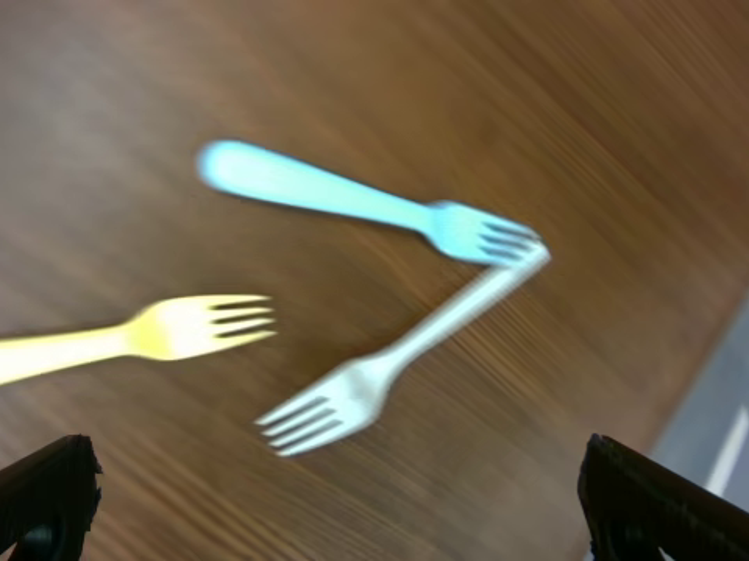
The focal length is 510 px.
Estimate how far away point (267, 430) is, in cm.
22.9
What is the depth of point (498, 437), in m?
0.262
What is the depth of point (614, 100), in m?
0.280
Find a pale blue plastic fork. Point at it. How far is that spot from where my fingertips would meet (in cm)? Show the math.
Where the fingertips would meet: pixel (336, 461), depth ≈ 9.5 cm
Pale blue plastic fork: pixel (241, 169), depth ≈ 22.0 cm
Forward = object depth - fingertip depth = 22.0 - 9.5 = 12.5 cm
Right of the fingertips ≈ -4.2 cm
Down from the fingertips ≈ -8.3 cm
Straight-line distance = √(forward² + right² + down²) = √(12.5² + (-4.2)² + (-8.3)²) = 15.6 cm
